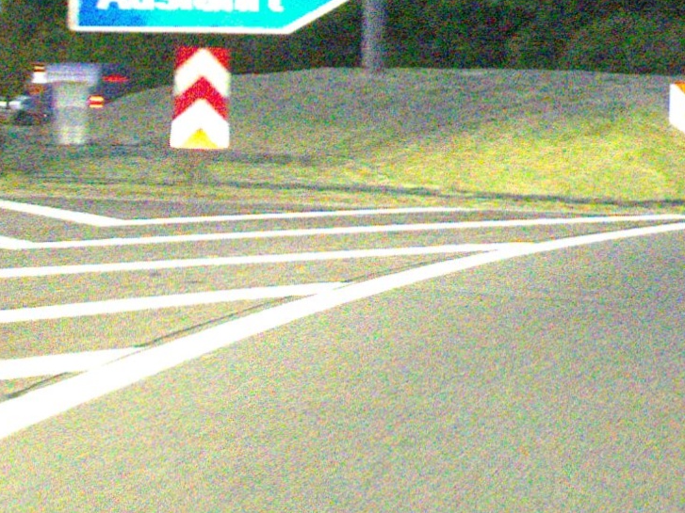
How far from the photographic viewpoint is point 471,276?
23.8 metres

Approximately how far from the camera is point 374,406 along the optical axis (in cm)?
1466

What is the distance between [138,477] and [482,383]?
415 centimetres

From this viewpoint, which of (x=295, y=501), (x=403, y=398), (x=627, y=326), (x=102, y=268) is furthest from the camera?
(x=102, y=268)

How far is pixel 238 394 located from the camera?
1475 cm

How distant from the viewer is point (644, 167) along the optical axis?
44.1 metres

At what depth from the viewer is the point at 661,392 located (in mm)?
15944

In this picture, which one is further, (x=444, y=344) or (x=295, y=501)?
(x=444, y=344)

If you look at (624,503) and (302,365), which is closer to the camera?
(624,503)

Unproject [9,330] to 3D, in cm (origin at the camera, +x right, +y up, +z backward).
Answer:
(-180, -40, -1763)

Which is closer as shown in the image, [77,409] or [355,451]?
[355,451]

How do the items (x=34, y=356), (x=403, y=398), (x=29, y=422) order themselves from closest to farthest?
(x=29, y=422)
(x=403, y=398)
(x=34, y=356)

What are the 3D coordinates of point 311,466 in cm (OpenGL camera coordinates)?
(-12, -80, -1250)

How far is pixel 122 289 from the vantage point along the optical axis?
69.4ft

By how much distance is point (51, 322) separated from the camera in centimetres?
1854

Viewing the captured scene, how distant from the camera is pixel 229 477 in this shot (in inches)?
468

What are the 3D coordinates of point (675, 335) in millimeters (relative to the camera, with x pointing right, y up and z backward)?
(2025, -482, -19632)

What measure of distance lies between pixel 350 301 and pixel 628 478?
8561mm

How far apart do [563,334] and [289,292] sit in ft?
9.43

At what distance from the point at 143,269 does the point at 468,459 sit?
1063cm

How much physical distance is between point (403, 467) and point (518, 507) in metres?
1.02

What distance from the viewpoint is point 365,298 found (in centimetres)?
2119

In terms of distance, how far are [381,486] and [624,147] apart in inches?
1308
